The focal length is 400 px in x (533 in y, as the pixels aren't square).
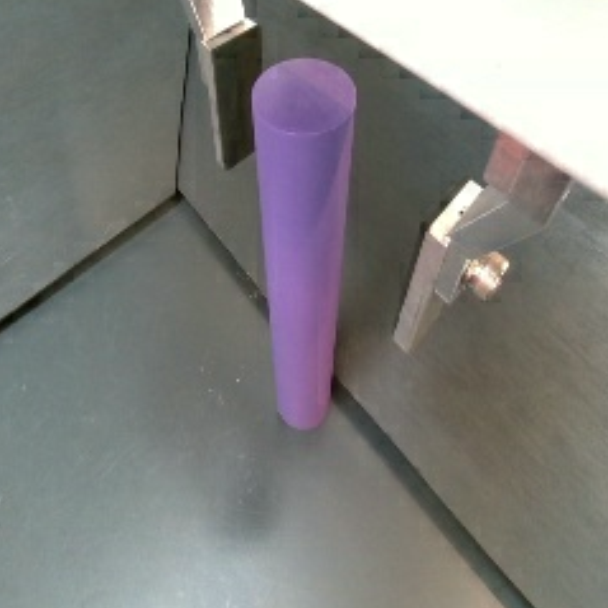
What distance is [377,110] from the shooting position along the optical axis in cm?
22.9

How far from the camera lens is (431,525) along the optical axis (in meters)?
0.21

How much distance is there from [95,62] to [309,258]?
237 mm

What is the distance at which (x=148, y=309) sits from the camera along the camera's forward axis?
272 mm

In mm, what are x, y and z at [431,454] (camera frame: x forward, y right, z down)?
(207, 65, 58)

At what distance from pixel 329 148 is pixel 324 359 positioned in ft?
0.31

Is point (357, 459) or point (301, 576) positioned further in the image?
point (357, 459)

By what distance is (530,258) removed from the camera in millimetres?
188

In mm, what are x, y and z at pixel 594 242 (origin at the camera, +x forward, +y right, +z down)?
(176, 126, -20)

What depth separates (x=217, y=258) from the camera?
11.59 inches

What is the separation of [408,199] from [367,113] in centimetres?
4.7

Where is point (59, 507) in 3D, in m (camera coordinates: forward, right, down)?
(0.210, -0.133, 0.083)

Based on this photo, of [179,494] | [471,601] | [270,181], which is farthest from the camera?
[179,494]

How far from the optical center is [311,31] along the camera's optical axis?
0.833ft

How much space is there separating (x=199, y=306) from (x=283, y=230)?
153 millimetres

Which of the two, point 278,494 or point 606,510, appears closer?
point 606,510

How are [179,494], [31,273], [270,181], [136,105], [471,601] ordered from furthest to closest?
[136,105], [31,273], [179,494], [471,601], [270,181]

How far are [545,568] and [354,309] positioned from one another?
0.13 meters

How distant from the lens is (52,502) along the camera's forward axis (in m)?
0.21

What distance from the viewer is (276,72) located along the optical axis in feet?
0.42

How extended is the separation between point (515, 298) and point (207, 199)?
8.22 inches

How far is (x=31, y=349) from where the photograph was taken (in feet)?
0.84

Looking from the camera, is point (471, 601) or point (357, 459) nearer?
point (471, 601)
